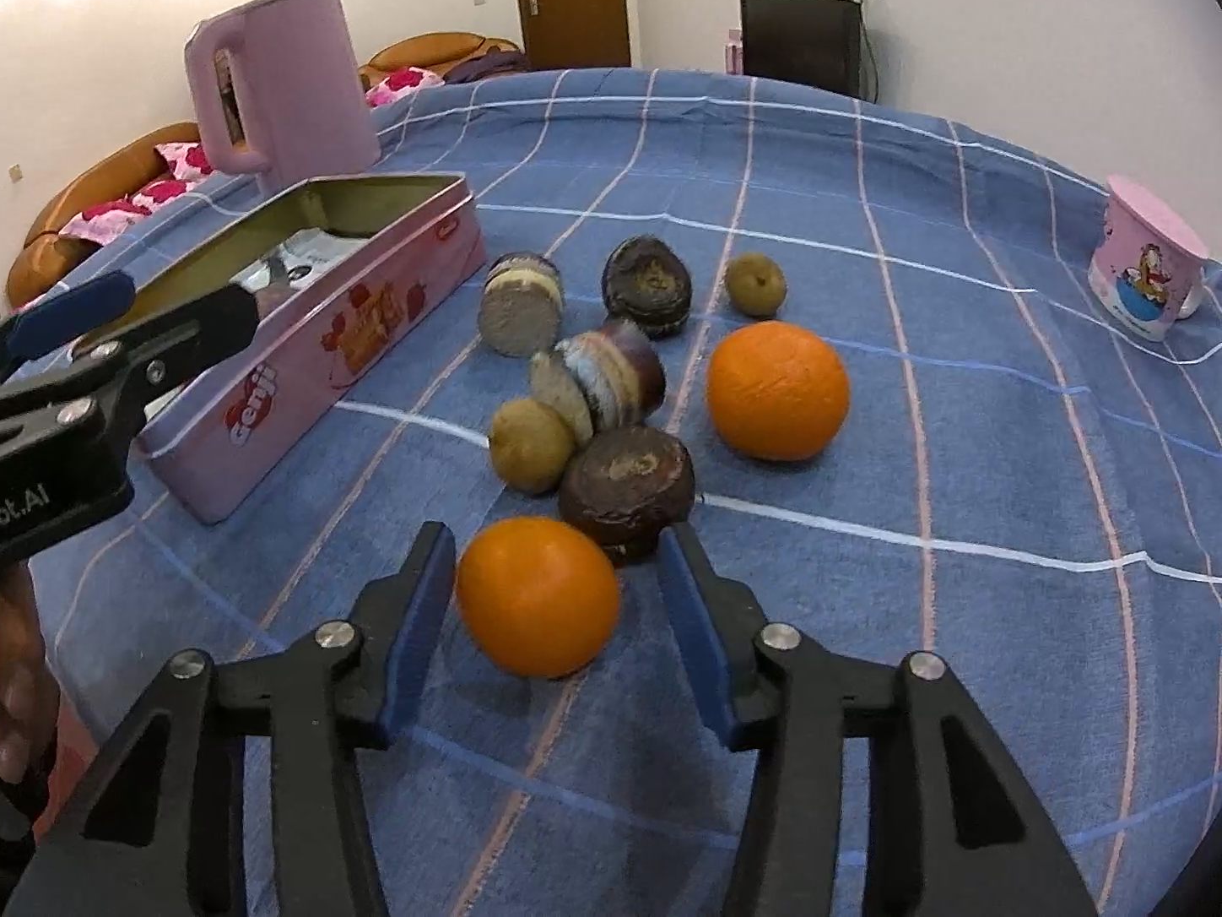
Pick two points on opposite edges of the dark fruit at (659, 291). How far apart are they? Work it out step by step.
True span ≈ 3.8 cm
Edge pixels: (608, 260), (690, 310)
Span in pixels = √((690 - 608)² + (310 - 260)²) = 96 px
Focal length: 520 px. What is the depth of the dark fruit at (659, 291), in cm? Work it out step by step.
Distance = focal length × true span / span in pixels = 520 × 3.8 / 96 = 20.6 cm
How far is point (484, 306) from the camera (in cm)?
19.5
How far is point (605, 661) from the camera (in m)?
0.115
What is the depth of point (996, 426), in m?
0.144
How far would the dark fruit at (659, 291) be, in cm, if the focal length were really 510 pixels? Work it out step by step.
Distance = focal length × true span / span in pixels = 510 × 3.8 / 96 = 20.2 cm
